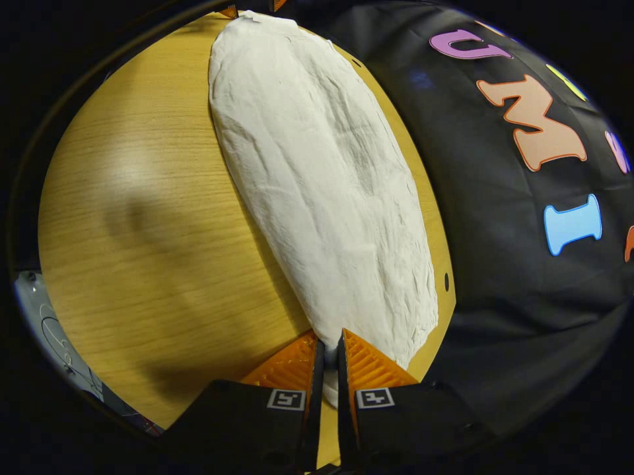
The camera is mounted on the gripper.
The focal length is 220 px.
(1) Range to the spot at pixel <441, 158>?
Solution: Close to 54.2 centimeters.
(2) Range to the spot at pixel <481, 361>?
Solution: Close to 45.4 centimeters.
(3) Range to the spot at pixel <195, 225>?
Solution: Close to 9.0 centimeters.
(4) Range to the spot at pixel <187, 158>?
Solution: Close to 9.0 centimeters.
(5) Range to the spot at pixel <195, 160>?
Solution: Close to 9.3 centimeters.
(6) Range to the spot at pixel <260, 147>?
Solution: Close to 11.6 centimeters.
